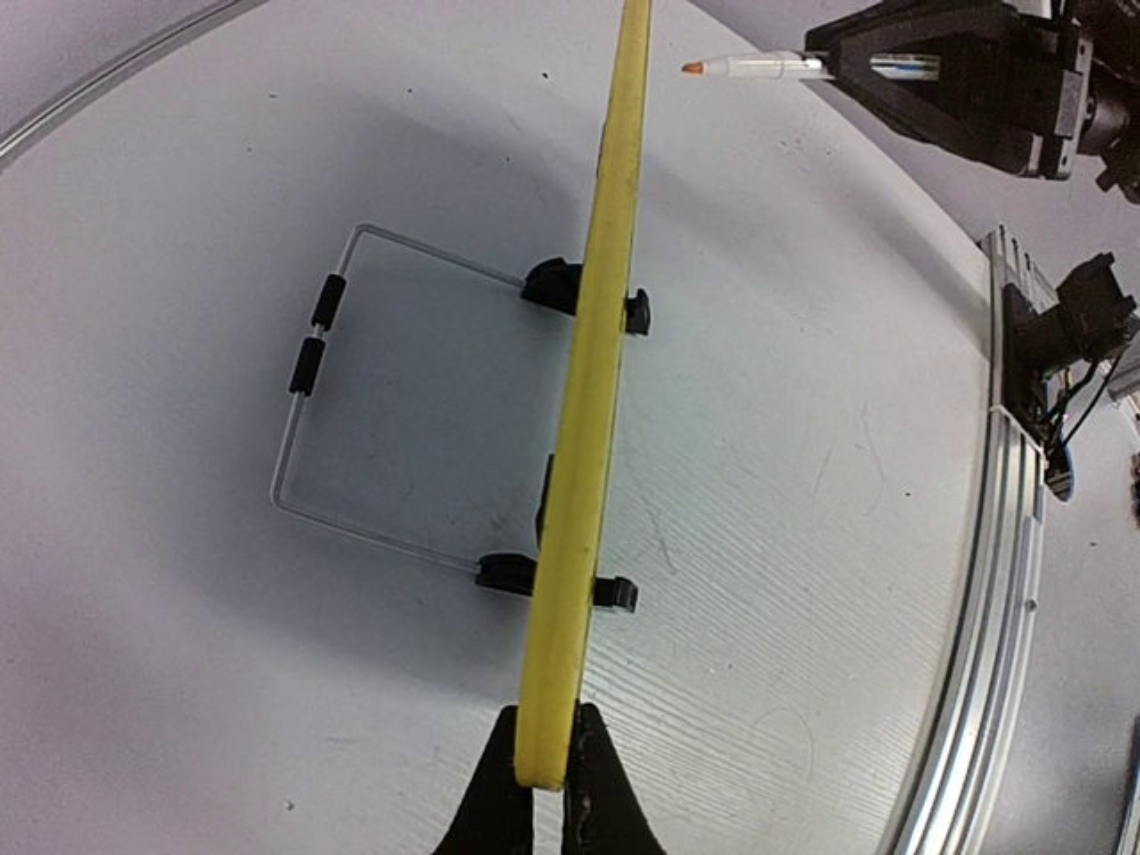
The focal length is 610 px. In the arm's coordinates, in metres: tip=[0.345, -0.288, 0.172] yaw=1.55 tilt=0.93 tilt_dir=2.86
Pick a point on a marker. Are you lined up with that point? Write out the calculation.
Marker: pixel (777, 63)
Spot straight below the gripper: (426, 695)
Error right in the picture ≈ 0.067 m
Error up in the picture ≈ 0.184 m
Picture right, in the arm's axes = (cos(yaw), sin(yaw)) = (cos(1.55), sin(1.55)) = (0.021, 1.000)
Picture up, in the arm's axes = (-sin(yaw), cos(yaw)) = (-1.000, 0.021)
Move = error right · picture right + error up · picture up = 0.067 · (0.021, 1.000) + 0.184 · (-1.000, 0.021) = (-0.183, 0.071) m
New position = tip + move = (0.345, -0.288) + (-0.183, 0.071) = (0.162, -0.217) m
Length of the move = √((-0.183)² + 0.071²) = 0.196 m
Lined up (within 0.02 m)? 0.196 ≥ 0.02, so no
